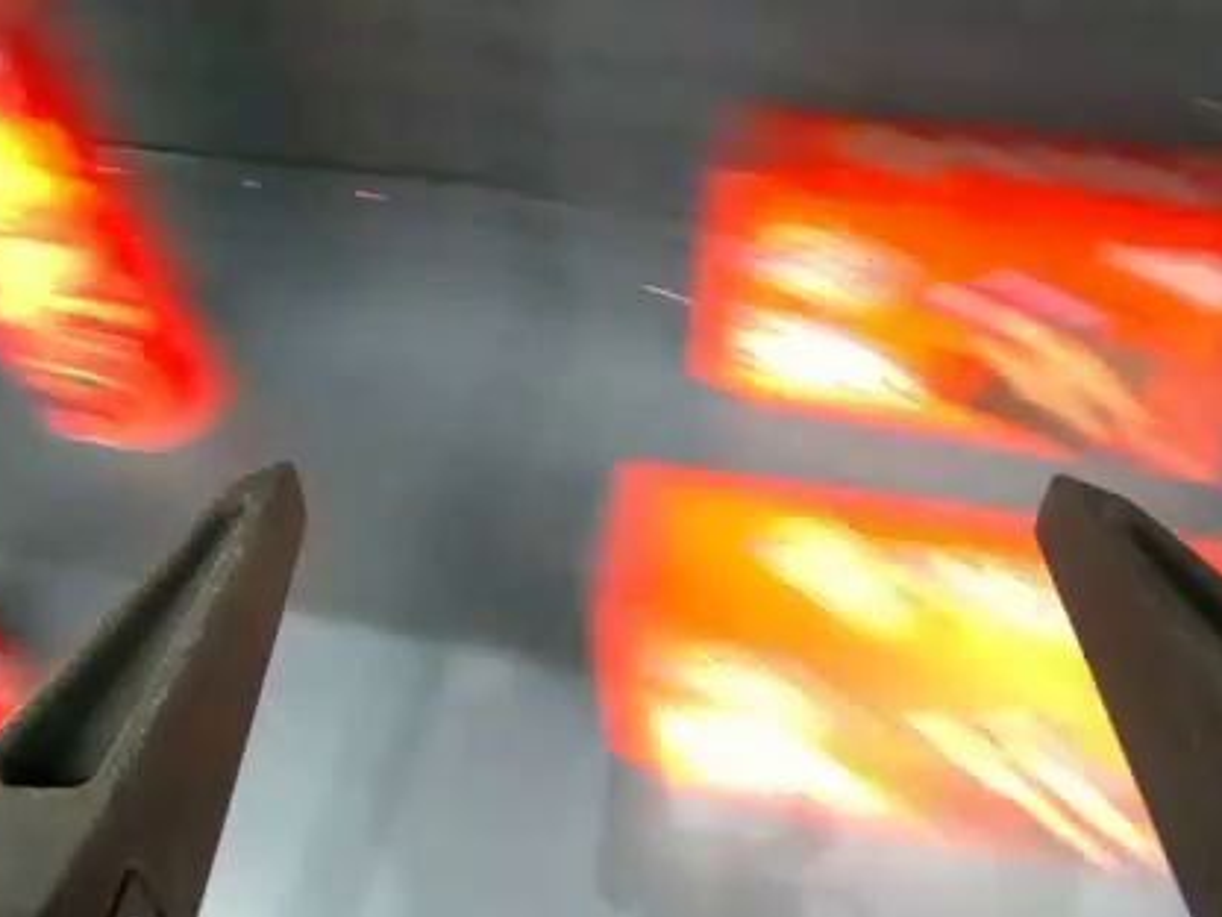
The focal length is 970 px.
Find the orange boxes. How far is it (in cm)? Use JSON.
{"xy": [1026, 251], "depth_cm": 32.0}
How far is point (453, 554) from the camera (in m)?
0.370
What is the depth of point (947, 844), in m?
0.301
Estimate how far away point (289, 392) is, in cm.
41.7
